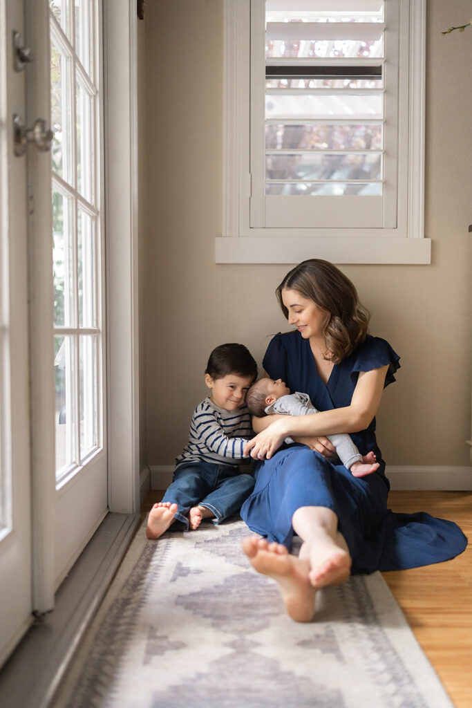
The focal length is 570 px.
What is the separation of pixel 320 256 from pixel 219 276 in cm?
41

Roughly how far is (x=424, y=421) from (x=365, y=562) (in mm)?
987

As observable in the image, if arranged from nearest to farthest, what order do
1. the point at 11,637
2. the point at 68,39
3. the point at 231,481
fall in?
the point at 11,637 → the point at 68,39 → the point at 231,481

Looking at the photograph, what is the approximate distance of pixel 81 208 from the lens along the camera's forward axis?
1.65 metres

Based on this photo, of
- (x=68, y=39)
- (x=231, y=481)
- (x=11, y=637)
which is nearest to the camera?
(x=11, y=637)

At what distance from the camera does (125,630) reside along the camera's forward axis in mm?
1182

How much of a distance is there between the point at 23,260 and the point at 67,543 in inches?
28.9

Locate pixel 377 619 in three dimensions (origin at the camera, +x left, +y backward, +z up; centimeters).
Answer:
(-31, -125, -58)

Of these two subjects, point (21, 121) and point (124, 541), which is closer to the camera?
point (21, 121)

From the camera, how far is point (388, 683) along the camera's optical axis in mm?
1008

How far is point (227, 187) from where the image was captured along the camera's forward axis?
2.28 meters

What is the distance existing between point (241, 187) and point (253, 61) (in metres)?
0.48

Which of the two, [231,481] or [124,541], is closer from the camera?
[124,541]

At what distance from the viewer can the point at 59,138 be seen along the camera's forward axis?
1.44 m

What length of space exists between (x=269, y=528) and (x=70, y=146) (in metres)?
1.22

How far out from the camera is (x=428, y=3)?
2.27 m

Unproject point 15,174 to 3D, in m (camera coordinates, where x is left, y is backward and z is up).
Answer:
(0.42, -1.09, 0.34)

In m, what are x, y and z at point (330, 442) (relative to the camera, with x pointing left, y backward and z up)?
(-0.31, -1.85, -0.29)

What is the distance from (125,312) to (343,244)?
93cm

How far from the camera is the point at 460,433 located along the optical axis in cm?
237

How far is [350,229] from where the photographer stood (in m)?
2.30

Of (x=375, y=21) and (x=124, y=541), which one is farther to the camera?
(x=375, y=21)

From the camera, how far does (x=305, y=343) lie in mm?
2102
